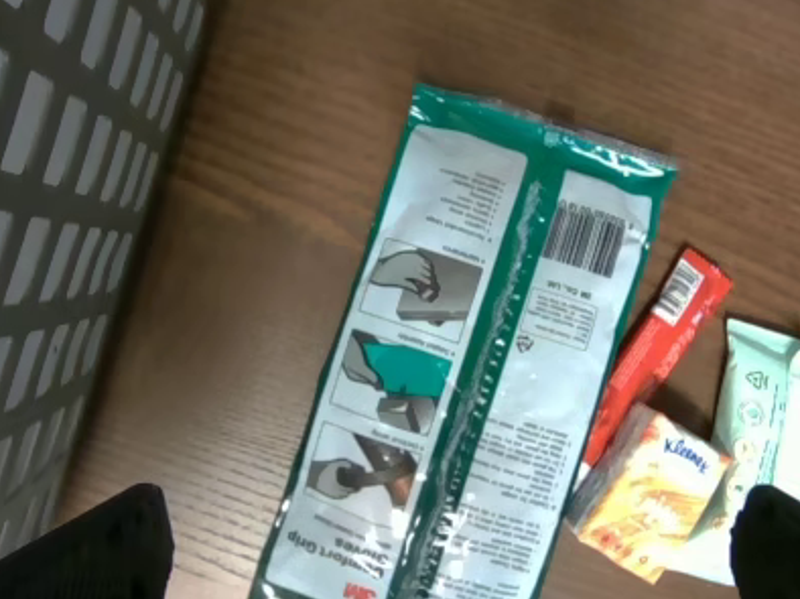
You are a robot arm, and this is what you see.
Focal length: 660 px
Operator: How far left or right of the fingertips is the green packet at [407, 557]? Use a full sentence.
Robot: The left-right offset of the green packet at [407, 557] with respect to the end effector is 2.1 cm left.
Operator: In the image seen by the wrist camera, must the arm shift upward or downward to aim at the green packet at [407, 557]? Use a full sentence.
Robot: Per the wrist feed, pointing the jaws at the green packet at [407, 557] needs a move down.
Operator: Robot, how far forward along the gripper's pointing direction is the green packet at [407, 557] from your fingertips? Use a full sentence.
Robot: The green packet at [407, 557] lies ahead of the gripper tips, along the gripper axis, by 15.8 cm.
